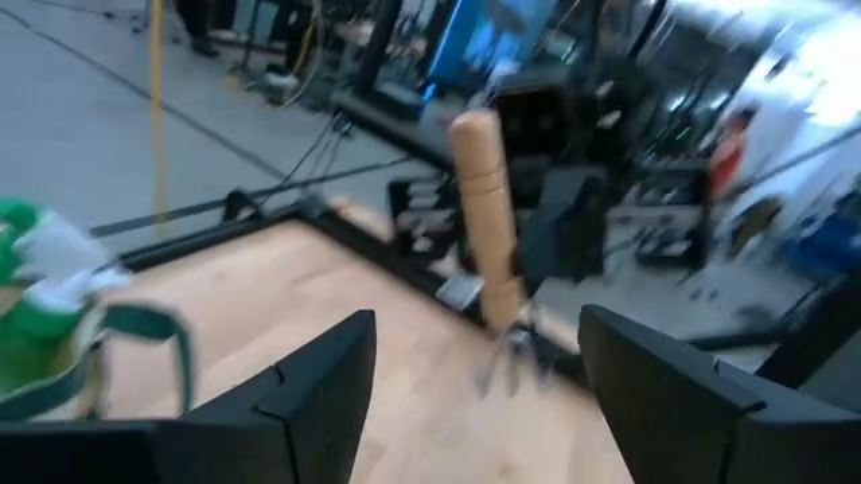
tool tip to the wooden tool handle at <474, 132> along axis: 6.5 centimeters
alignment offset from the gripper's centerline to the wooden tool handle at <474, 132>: 0.4 centimeters to the right / 4.0 centimeters up
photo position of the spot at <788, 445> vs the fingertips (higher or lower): lower
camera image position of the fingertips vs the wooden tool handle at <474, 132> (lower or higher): lower
